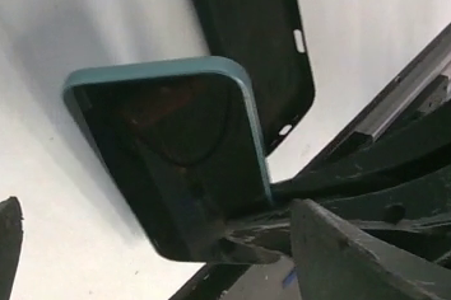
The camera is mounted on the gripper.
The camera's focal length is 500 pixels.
Input: what sideways move puts the gripper in line with the black phone case at column 250, row 19?
Output: Right by 2.3 inches.
Input: How far to go forward till I'm level with the black phone case at column 250, row 19?
Output: 6.8 inches.
